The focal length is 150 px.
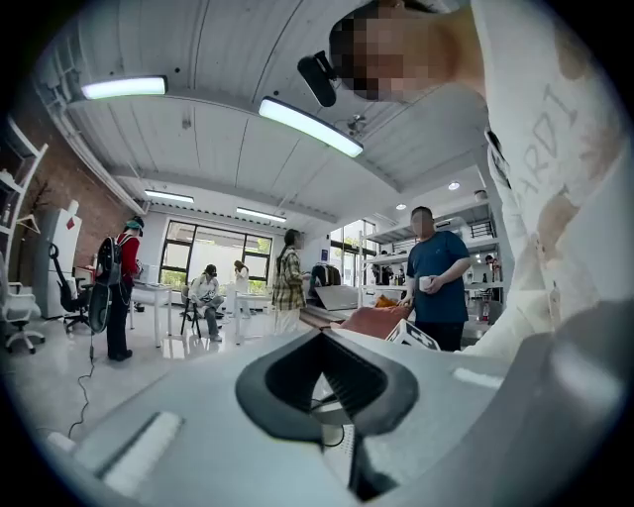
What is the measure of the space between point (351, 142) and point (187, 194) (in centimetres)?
388.8

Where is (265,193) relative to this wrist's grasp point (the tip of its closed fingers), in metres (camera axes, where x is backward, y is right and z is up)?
(-3.040, -1.208, 1.437)

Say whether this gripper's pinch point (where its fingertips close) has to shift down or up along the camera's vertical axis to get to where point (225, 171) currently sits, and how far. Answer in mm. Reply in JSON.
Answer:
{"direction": "up", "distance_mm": 1603}

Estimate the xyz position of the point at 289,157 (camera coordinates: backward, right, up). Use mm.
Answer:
(-2140, -468, 1557)

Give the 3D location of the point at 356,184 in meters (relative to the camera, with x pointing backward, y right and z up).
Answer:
(-2.844, 0.762, 1.428)

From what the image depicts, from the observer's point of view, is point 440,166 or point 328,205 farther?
point 328,205

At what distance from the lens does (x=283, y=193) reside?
320.1 cm

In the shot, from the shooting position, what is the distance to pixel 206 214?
3911mm

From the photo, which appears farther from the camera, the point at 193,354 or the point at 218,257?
the point at 218,257

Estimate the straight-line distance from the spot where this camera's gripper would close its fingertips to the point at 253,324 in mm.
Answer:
3572

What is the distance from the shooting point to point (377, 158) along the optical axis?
2086 mm

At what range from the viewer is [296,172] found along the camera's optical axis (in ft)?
8.244

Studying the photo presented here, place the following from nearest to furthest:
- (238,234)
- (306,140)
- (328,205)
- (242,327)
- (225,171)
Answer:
1. (306,140)
2. (225,171)
3. (242,327)
4. (328,205)
5. (238,234)

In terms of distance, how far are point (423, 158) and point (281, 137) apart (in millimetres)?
2228

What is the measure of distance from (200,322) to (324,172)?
3865mm

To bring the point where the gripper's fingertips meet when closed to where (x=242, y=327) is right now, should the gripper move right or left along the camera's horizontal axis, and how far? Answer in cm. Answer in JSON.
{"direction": "left", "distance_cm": 159.8}

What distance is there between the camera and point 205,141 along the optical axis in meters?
1.556

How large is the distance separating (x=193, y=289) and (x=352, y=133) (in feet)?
10.894

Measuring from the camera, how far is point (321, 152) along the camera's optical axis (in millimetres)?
2033

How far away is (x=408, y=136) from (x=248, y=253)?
515.9 centimetres

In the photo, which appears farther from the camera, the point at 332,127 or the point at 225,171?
the point at 225,171

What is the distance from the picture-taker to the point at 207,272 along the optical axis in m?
2.163

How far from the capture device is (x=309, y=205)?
378.5 cm

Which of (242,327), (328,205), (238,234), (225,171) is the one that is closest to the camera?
(225,171)

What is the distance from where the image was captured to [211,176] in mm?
2389

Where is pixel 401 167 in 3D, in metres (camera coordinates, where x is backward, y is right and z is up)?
(-2.214, 1.455, 1.524)

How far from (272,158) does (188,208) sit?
3457mm
